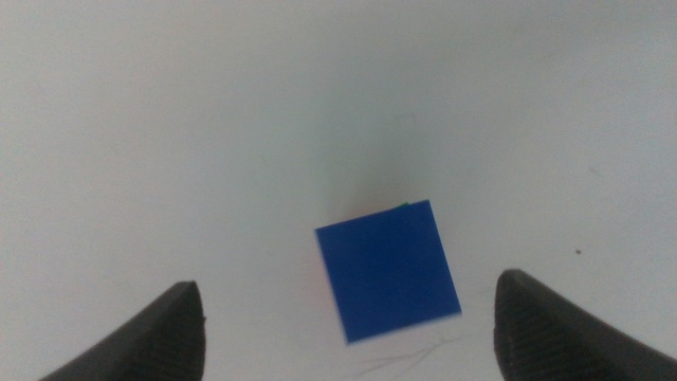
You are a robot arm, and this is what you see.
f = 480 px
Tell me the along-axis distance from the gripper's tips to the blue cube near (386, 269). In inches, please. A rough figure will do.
3 inches
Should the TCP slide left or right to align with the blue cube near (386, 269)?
right
